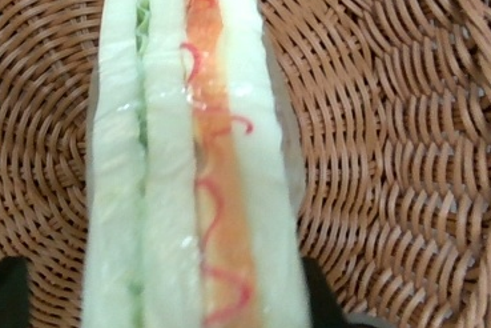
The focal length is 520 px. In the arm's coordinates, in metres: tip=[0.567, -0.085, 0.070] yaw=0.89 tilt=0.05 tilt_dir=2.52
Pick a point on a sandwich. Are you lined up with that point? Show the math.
Sandwich: at (185, 180)
Where the gripper would land: (163, 272)
Gap right in the image ≈ 0.008 m
Gap up in the image ≈ 0.039 m
Image right, in the arm's axes = (cos(yaw), sin(yaw)) = (cos(0.89), sin(0.89)) = (0.629, 0.777)
Image up, in the arm's axes = (-sin(yaw), cos(yaw)) = (-0.777, 0.629)
Move = gap right · image right + gap up · image up = 0.008 · (0.629, 0.777) + 0.039 · (-0.777, 0.629) = (-0.025, 0.031) m
Goal = tip + move = (0.567, -0.085) + (-0.025, 0.031) = (0.542, -0.054) m
Length of the move = √((-0.025)² + 0.031²) = 0.040 m
Lined up (within 0.02 m)? 0.040 ≥ 0.02, so no
